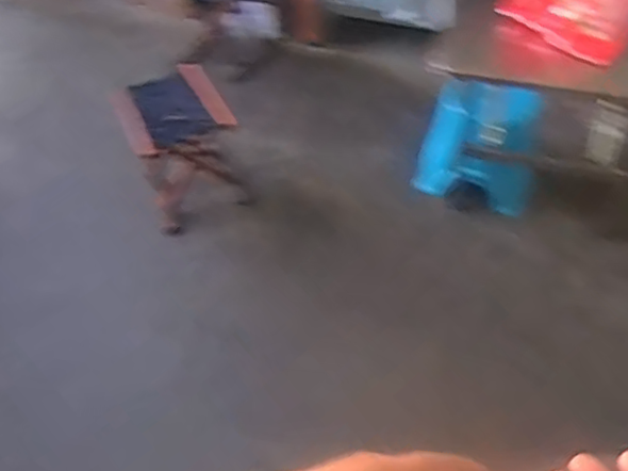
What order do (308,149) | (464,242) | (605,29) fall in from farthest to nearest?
(308,149), (464,242), (605,29)

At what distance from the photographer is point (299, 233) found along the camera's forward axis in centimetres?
185.8

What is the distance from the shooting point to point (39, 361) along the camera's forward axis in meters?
1.643

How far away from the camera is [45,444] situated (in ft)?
5.061

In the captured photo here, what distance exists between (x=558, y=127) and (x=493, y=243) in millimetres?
335

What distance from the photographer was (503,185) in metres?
1.768

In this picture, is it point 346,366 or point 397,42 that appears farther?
point 397,42

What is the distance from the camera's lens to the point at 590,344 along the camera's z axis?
1639mm

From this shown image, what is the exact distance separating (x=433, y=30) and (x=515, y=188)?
2.460 ft

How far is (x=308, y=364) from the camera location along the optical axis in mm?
1627

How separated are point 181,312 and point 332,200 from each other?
539mm

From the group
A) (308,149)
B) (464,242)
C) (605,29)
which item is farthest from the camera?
(308,149)

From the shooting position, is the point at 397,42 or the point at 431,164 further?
the point at 397,42

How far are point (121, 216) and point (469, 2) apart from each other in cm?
128.0

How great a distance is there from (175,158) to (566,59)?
1067mm

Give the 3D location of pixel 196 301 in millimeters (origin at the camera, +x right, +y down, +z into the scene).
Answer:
(-310, 173, 1752)

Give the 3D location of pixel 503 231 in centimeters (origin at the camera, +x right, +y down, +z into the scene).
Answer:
(50.6, -1.0, 176.9)

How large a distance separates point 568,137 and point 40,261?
1.474 m

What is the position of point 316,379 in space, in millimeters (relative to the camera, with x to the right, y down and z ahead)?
(6, 348, 1602)

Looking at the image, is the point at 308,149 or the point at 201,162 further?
the point at 308,149

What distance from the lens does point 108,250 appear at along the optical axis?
1.890 meters

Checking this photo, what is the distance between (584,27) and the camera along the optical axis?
1.576 meters

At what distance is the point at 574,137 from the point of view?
65.97 inches
